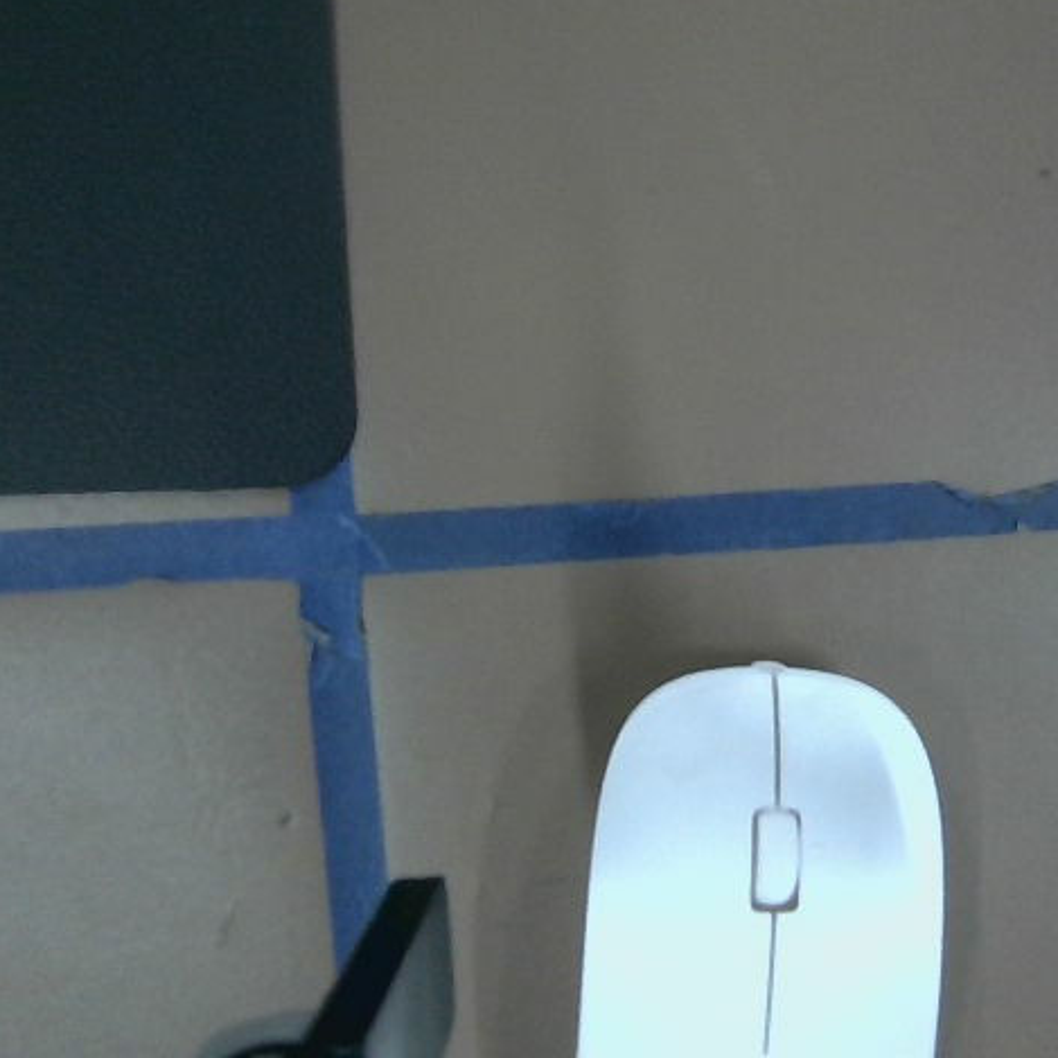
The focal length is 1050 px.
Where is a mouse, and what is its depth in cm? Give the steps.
Pixel: (765, 912)
Edges: (592, 859), (941, 859)
Apparent span = 941 - 592 = 349 px
True span ≈ 5.6 cm
Depth = focal length × true span / apparent span = 1050 × 5.6 / 349 = 16.8 cm
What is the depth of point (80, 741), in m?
0.17
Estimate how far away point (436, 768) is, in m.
0.18
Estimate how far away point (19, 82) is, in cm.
15.2
